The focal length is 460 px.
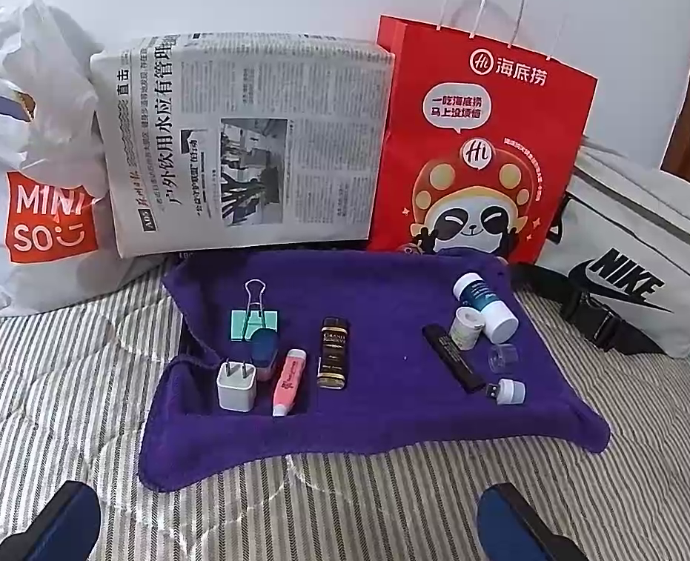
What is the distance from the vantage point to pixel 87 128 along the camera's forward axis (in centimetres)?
30.7

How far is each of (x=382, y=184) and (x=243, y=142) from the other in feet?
0.474

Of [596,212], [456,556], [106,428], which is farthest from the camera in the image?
[596,212]

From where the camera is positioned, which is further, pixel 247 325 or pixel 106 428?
pixel 247 325

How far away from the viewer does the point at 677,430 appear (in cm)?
39.1

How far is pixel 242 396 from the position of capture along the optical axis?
0.324 meters

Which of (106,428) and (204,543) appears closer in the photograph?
(204,543)

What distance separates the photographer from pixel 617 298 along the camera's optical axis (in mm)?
498

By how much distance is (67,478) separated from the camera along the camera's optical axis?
10.46 inches

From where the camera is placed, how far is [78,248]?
0.353 meters

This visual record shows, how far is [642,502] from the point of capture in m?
0.313

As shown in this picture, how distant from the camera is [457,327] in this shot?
1.382ft

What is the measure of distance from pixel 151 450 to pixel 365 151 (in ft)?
1.073

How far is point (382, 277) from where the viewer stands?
1.582 ft

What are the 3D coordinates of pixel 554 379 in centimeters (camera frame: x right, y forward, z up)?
(19.2, 37.6, -8.2)

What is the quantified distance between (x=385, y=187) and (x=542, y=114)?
0.635ft

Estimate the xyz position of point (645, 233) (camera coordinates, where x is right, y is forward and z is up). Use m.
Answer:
(0.357, 0.456, 0.071)

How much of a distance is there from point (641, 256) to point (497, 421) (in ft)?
1.002

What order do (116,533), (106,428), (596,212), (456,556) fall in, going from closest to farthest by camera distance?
(116,533)
(456,556)
(106,428)
(596,212)

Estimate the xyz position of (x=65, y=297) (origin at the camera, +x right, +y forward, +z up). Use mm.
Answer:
(-274, 391, -8)

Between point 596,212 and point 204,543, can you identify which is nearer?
point 204,543

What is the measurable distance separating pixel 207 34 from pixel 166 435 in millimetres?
376

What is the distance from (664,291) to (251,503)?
512 millimetres
